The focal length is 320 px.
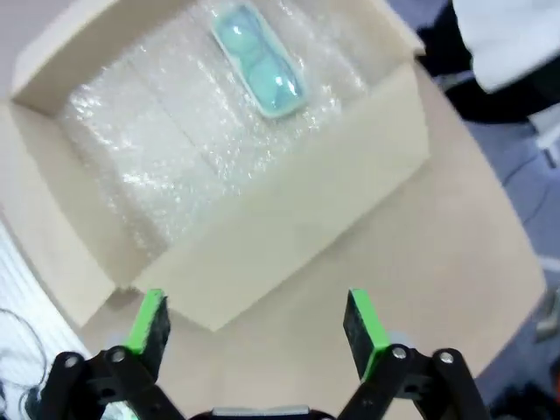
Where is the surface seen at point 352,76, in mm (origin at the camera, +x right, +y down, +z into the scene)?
(86, -168, 349)

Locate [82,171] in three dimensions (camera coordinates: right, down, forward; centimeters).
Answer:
(-23.6, -5.3, 32.5)

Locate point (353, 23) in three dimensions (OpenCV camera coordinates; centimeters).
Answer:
(8.0, -21.3, 29.8)

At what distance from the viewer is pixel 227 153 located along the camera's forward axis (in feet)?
1.14

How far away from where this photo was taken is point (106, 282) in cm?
24.9

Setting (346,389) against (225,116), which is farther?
(346,389)

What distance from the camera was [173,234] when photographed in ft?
1.13

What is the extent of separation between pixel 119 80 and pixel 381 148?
1.051ft

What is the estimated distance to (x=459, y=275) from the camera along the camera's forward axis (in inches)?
15.17

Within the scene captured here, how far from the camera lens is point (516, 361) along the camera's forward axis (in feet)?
4.44

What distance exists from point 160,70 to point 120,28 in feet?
0.25

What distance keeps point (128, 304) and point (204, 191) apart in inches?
6.84

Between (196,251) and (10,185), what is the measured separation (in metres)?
0.24

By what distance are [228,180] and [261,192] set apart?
9.4 centimetres

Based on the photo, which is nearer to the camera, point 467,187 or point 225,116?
point 225,116

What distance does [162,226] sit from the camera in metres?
0.34

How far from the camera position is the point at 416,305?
1.251ft

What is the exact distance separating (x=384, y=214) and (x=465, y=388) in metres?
0.31

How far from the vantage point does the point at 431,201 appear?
1.241 ft

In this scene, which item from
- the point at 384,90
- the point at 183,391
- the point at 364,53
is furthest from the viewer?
the point at 183,391

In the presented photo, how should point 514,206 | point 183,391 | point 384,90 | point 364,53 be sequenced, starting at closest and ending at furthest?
point 384,90 → point 364,53 → point 183,391 → point 514,206

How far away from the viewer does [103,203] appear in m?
0.33

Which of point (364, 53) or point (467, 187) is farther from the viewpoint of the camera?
point (467, 187)
